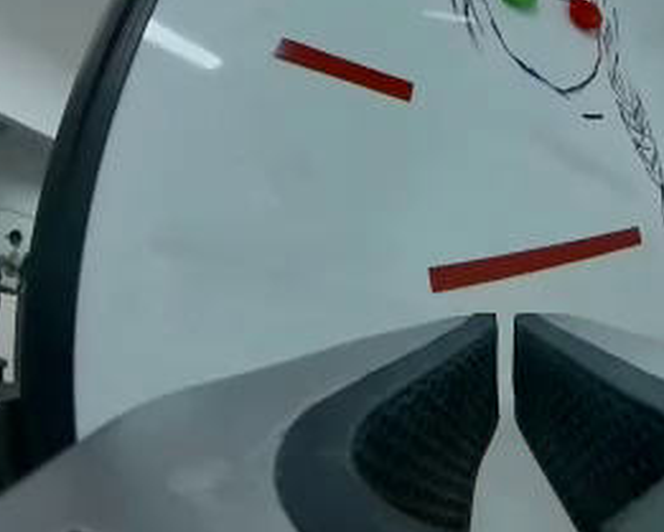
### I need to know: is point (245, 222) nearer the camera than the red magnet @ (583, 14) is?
Yes

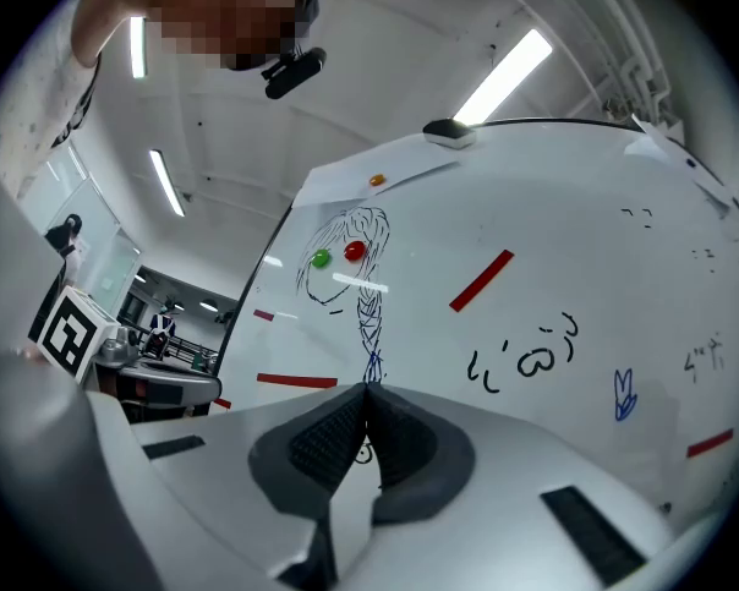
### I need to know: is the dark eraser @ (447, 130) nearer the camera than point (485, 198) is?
No

